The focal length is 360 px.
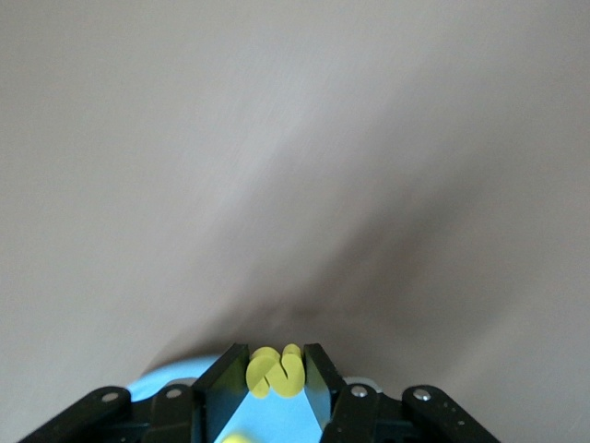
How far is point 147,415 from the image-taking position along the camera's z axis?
0.345 ft

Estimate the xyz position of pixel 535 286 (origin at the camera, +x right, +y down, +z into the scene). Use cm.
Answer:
(14.1, 3.6, 21.1)

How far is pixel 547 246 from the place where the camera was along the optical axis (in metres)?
0.208

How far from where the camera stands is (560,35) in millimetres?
192

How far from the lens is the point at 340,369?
0.730 feet

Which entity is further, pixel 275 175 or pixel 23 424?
pixel 23 424

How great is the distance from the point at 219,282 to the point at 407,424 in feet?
0.467

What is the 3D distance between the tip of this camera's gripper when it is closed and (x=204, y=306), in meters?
0.073

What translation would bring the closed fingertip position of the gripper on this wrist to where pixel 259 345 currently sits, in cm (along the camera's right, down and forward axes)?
(-1.4, 1.2, 5.7)

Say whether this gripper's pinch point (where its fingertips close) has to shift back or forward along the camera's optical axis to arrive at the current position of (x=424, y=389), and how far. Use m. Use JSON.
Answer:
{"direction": "back", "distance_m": 0.052}

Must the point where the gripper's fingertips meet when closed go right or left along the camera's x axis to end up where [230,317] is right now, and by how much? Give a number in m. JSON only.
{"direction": "left", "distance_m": 0.031}

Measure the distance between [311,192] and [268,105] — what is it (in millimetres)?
55

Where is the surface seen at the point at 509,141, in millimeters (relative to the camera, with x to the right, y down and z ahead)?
(120, -47, 200)

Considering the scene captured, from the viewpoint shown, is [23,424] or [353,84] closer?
[353,84]

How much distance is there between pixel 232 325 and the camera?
0.220m

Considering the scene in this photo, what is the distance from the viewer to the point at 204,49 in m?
0.198

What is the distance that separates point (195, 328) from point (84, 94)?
152 millimetres

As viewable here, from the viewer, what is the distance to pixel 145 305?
0.220 m

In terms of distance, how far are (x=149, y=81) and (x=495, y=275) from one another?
0.756ft

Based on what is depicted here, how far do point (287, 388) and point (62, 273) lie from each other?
16.3 cm

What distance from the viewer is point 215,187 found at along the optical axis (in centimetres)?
20.9

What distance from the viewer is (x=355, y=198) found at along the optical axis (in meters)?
0.207

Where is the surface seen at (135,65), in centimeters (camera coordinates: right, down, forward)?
(-9.2, -9.0, 20.1)

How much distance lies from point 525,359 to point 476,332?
0.036 metres
